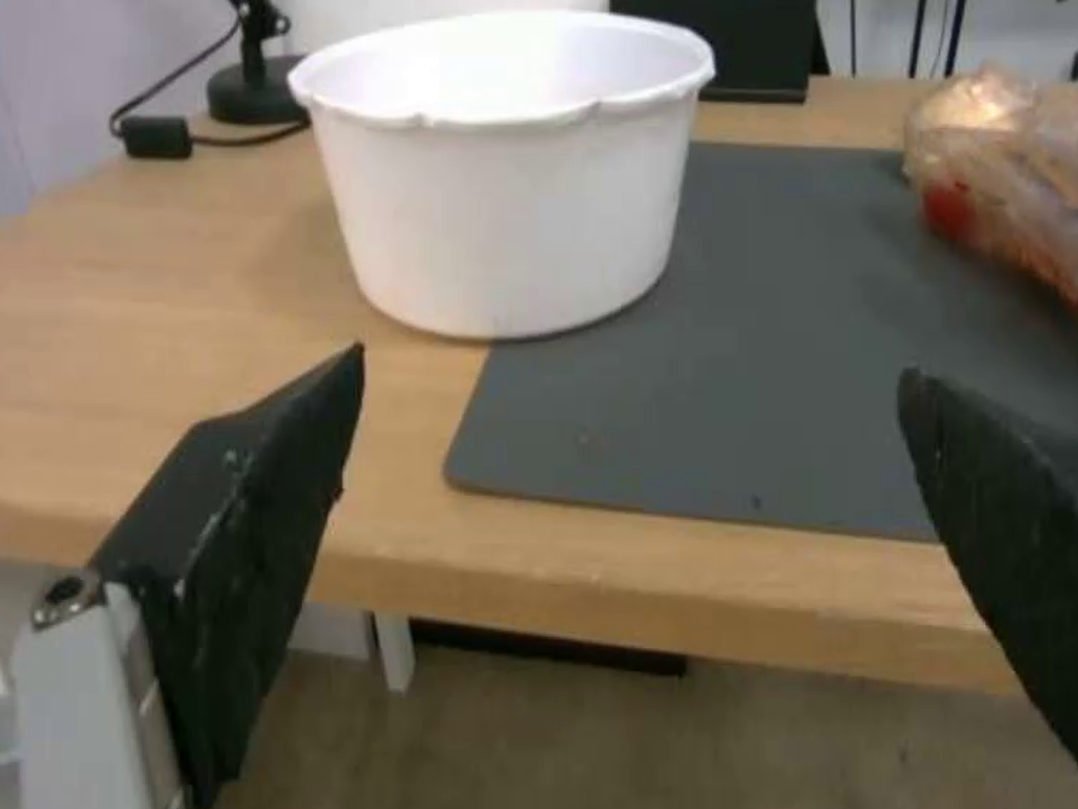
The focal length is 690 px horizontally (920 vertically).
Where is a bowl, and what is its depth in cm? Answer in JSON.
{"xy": [506, 157], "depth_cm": 30.3}
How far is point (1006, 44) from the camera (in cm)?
270.5
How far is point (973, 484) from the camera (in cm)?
10.1
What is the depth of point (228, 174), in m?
0.566
